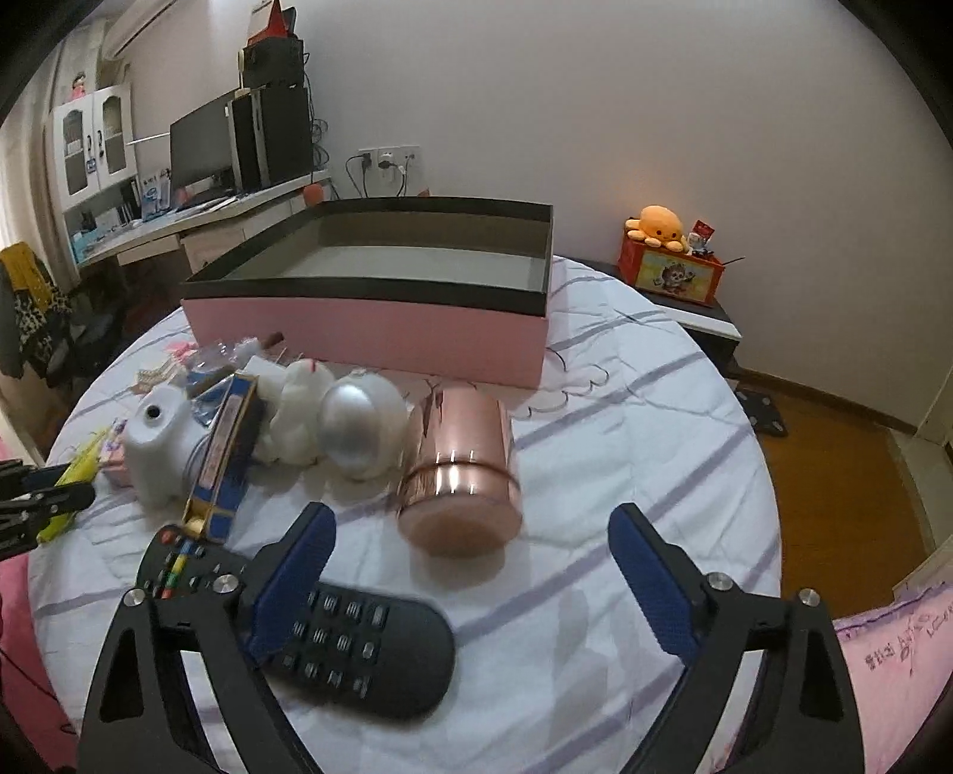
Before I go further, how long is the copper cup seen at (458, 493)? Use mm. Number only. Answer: 67
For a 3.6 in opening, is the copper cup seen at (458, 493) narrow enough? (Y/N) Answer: Y.
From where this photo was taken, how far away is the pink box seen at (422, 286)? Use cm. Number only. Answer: 18.3
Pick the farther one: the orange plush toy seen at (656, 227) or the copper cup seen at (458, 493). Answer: orange plush toy
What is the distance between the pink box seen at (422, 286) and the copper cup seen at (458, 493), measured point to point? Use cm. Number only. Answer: 11.7
